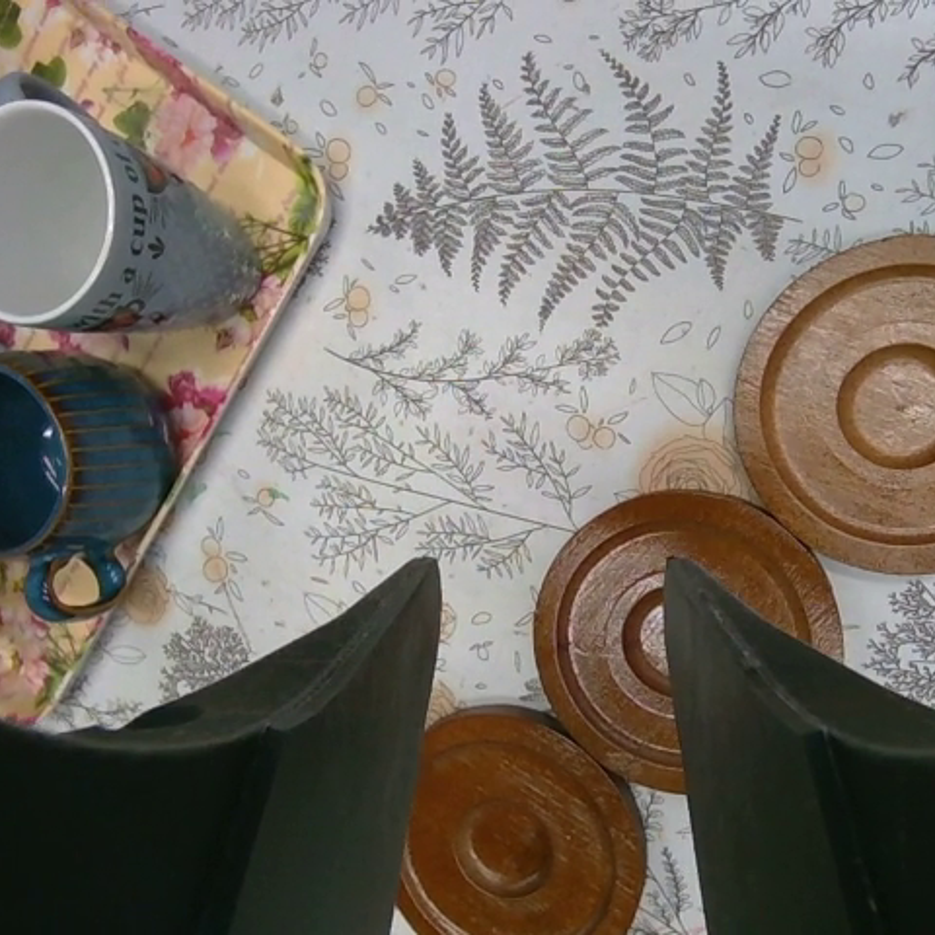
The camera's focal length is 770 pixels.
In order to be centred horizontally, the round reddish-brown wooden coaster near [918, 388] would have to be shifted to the left.
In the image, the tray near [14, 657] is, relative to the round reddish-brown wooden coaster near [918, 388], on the left.
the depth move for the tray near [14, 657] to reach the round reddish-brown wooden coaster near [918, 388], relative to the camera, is closer
